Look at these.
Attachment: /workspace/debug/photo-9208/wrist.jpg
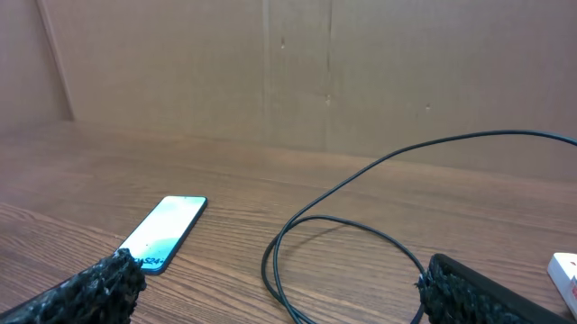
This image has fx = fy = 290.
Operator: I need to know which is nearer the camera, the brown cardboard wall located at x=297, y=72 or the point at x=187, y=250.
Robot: the point at x=187, y=250
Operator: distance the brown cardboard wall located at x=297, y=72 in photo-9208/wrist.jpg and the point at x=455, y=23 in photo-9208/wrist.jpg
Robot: 29.3 centimeters
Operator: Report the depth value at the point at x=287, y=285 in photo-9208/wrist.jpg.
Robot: 32.1 centimeters
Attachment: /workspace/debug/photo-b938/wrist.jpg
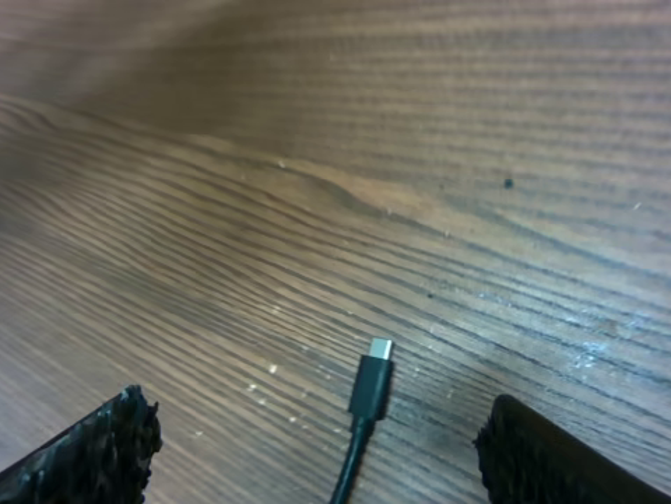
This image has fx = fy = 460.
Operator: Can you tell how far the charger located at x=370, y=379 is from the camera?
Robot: 15.7 centimeters
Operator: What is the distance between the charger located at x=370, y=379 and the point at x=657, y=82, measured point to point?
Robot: 14.9 centimeters
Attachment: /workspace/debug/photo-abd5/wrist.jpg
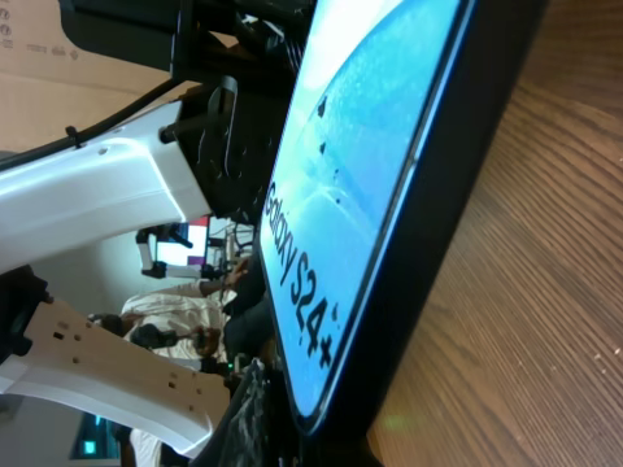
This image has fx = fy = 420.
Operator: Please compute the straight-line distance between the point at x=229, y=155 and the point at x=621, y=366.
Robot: 20.6 centimeters
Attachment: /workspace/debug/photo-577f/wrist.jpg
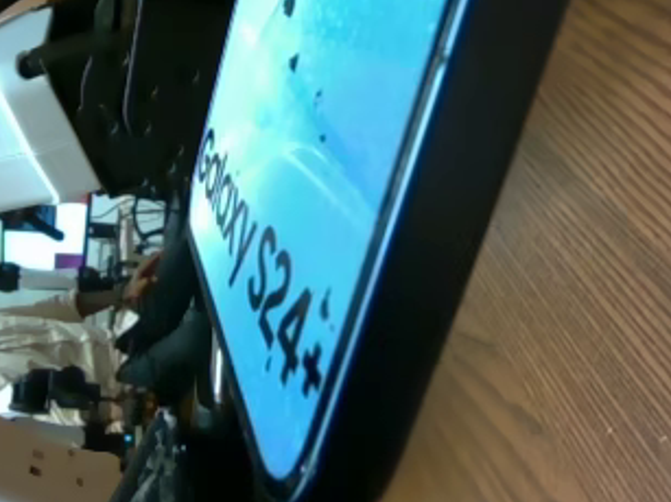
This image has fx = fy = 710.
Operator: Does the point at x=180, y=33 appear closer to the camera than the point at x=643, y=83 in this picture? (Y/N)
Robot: Y
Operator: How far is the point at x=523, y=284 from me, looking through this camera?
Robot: 32.3 centimeters
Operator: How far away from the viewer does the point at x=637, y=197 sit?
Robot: 26.5 centimeters
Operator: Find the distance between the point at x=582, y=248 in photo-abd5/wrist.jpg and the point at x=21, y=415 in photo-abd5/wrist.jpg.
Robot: 485.7 centimeters
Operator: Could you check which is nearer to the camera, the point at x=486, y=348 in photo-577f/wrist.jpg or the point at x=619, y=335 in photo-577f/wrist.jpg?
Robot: the point at x=619, y=335 in photo-577f/wrist.jpg
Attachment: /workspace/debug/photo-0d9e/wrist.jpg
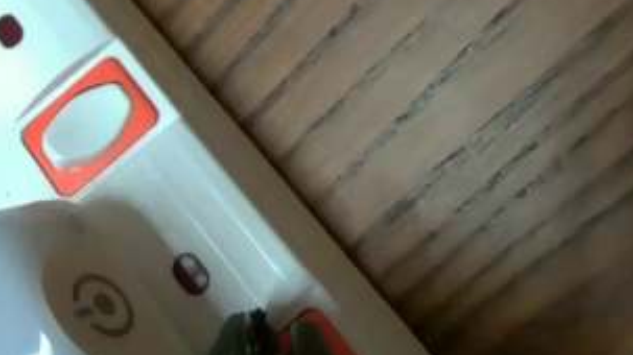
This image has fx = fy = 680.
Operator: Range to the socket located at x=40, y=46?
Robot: 11.3 centimeters
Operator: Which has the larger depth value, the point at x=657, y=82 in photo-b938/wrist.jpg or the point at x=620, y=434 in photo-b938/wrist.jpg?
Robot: the point at x=657, y=82 in photo-b938/wrist.jpg
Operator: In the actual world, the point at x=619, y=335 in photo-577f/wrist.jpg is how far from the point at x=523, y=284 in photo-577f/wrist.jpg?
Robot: 5.8 centimeters
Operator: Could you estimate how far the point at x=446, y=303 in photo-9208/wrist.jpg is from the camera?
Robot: 8.4 centimeters
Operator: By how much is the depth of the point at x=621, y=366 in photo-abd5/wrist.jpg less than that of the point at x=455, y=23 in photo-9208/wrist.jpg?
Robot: 29.5 centimeters
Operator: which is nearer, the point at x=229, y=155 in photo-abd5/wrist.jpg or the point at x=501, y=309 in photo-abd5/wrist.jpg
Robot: the point at x=229, y=155 in photo-abd5/wrist.jpg
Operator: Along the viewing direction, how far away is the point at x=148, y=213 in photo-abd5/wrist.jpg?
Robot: 23.6 centimeters
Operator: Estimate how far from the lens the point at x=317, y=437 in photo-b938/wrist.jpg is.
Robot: 16.0 centimeters
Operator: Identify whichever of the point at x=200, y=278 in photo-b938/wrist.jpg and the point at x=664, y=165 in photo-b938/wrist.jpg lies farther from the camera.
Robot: the point at x=200, y=278 in photo-b938/wrist.jpg
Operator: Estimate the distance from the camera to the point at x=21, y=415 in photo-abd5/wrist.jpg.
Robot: 379.5 centimeters
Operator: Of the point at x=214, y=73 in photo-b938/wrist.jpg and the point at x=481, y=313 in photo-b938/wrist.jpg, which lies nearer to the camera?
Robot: the point at x=481, y=313 in photo-b938/wrist.jpg
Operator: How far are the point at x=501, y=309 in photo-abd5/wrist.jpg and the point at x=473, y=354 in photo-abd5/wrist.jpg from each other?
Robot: 4.2 centimeters
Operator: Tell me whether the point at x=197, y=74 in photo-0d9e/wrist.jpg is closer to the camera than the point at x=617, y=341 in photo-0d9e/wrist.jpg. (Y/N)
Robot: N
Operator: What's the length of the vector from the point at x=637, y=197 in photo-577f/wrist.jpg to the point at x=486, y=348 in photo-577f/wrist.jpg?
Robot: 11.1 centimeters
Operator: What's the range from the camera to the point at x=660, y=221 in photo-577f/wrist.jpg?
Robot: 25.5 centimeters
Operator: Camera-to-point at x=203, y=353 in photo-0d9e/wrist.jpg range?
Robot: 9.9 centimeters
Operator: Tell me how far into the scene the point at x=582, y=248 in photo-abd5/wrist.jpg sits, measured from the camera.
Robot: 21.5 centimeters
